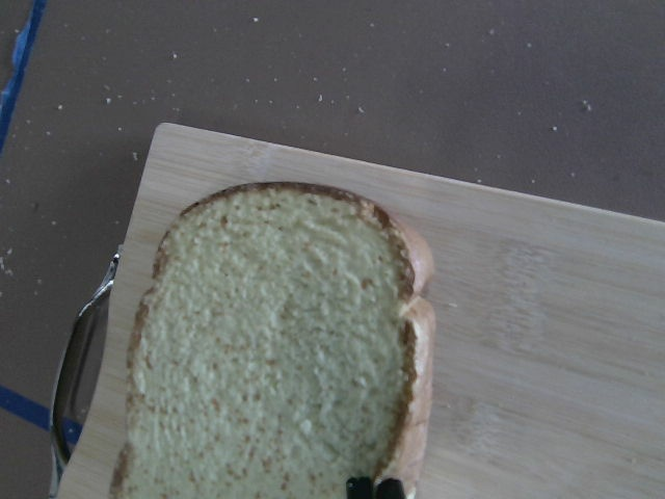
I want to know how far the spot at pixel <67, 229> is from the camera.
24.1 cm

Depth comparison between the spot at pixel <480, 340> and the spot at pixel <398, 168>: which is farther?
the spot at pixel <398, 168>

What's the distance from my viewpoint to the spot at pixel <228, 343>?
16.7 cm

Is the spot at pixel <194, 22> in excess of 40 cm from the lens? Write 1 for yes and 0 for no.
0

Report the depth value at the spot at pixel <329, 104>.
21.0 cm

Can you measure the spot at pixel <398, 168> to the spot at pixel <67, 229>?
16.8 cm

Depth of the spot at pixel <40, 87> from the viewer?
25.4 cm

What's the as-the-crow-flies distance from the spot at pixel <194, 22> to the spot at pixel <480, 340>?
19.5 cm

